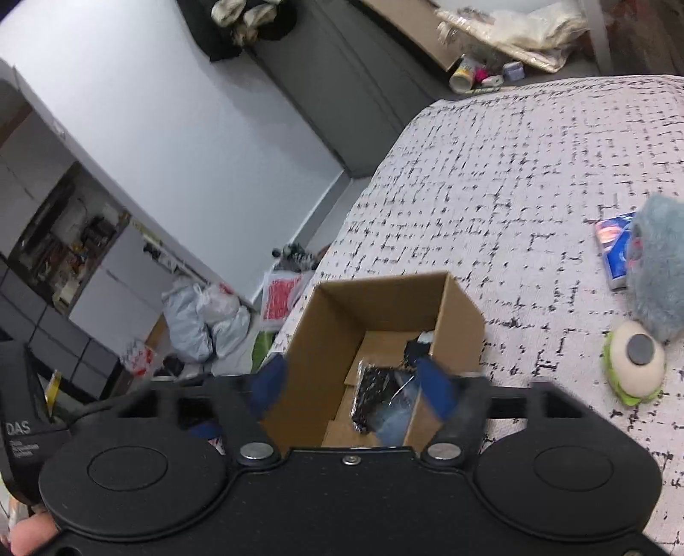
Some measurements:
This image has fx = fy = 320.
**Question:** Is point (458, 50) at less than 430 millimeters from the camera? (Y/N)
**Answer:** N

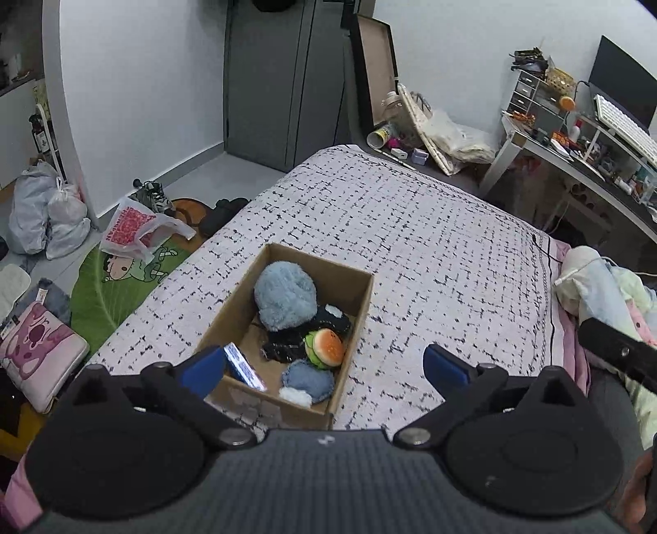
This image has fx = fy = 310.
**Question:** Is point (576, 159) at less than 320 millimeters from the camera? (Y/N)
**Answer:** N

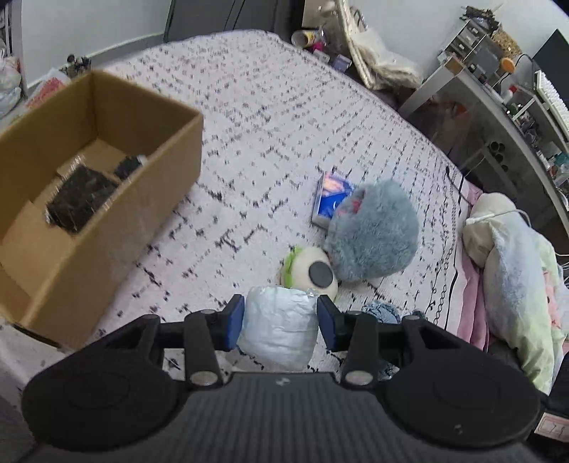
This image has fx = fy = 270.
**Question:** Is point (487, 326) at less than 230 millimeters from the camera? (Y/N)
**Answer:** N

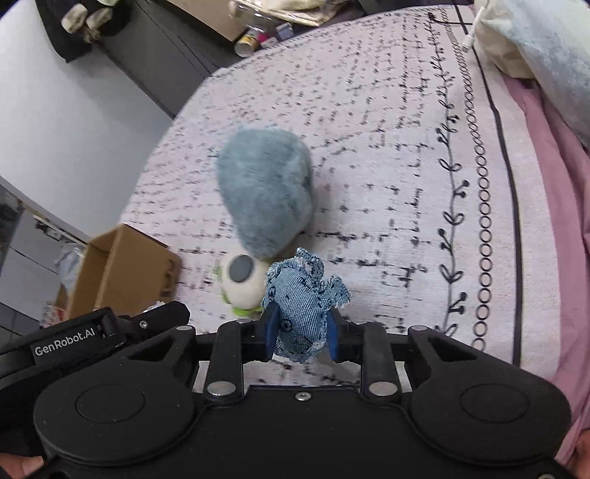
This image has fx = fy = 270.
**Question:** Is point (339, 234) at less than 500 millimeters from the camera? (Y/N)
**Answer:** Y

